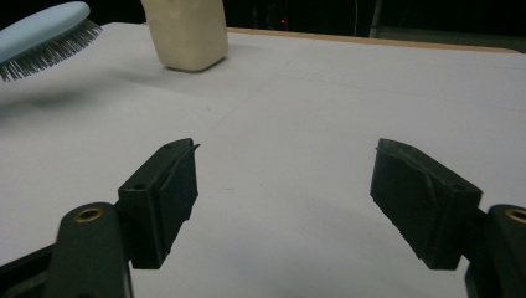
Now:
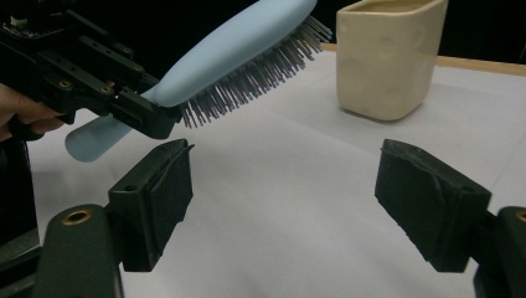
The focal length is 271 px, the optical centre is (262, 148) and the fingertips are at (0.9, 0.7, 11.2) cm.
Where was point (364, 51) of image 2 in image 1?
[160, 12]
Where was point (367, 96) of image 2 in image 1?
[175, 50]
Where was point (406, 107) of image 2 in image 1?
[207, 58]
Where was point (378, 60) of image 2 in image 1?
[171, 18]
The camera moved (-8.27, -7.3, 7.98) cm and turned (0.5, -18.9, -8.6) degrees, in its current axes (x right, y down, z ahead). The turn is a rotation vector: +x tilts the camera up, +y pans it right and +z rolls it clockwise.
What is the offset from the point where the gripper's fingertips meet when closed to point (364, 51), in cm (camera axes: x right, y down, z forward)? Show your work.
In image 1: (160, 12)
Lens distortion: small
With the camera's turn undone = (160, 12) rotated by (-0.5, 18.9, 8.6) degrees = (273, 16)
Disparity in x = 273 - 364 = -91 px
Pixels from centre = 273 - 262 = 11 px
Depth = (focal length * move right - pixels from centre * move ahead) / disparity = (271 * (-8.27) - 11 * 7.98) / (-91) = (-2241.17 - 87.78) / (-91) = -2328.95 / (-91) = 25.6 cm
Right of the camera ~ 9.7 cm
Down from the camera ~ -9.3 cm
Offset = (right, down, depth) - fingertips = (9.7, -9.3, 25.6) - (0.9, 0.7, 11.2) = (8.8, -10.0, 14.4) cm
Would the fingertips close on that exact spot? no
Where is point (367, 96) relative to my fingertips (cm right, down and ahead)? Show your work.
In image 1: (175, 50)
Lens distortion: small
With the camera's turn undone = (175, 50) rotated by (-0.5, 18.9, 8.6) degrees = (282, 52)
Disparity in x = 282 - 367 = -85 px
Pixels from centre = 282 - 262 = 20 px
Depth = (focal length * move right - pixels from centre * move ahead) / disparity = (271 * (-8.27) - 20 * 7.98) / (-85) = (-2241.17 - 159.6) / (-85) = -2400.77 / (-85) = 28.2 cm
Right of the camera = (x - centre x) * depth / focal length = (367 - 262) * 28.2 / 271 = 10.9 cm
Down from the camera = (y - centre y) * depth / focal length = (96 - 148) * 28.2 / 271 = -5.4 cm
Offset = (right, down, depth) - fingertips = (10.9, -5.4, 28.2) - (0.9, 0.7, 11.2) = (10.0, -6.1, 17.0) cm
Would the fingertips close on that exact spot? no
